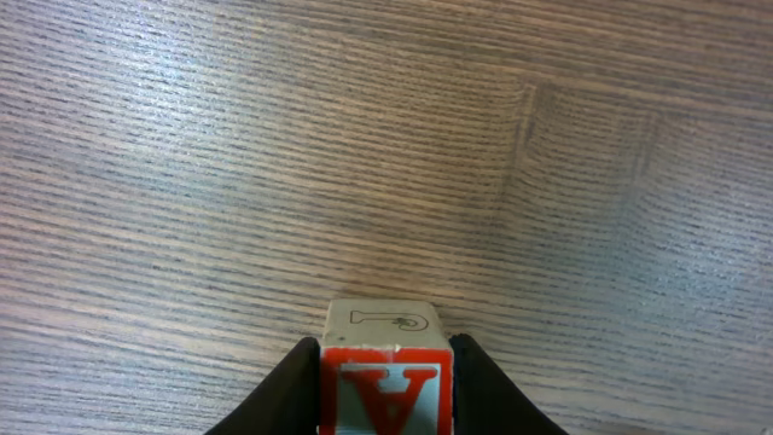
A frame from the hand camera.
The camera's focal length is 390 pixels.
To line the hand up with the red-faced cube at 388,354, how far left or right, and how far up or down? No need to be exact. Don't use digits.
Right: zero centimetres, up: one centimetre.
